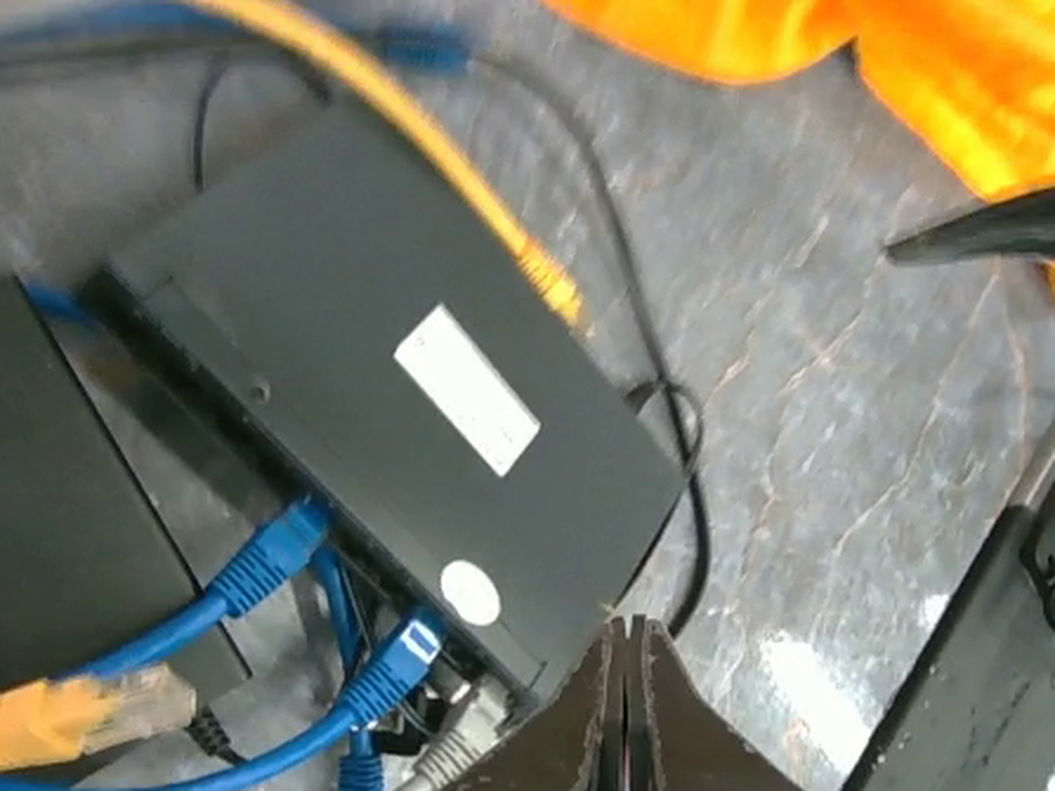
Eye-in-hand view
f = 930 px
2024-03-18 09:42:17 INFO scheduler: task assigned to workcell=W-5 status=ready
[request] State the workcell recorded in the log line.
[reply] The workcell recorded in the log line is W-5.
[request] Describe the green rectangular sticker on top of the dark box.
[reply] The rectangular sticker is white, not green.
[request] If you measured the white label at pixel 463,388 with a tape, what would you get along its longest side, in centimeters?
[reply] 4.6 cm
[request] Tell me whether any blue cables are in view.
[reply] Yes, there are blue cables.
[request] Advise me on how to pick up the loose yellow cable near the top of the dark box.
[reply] Grip it gently near its plug, without bending it sharply.
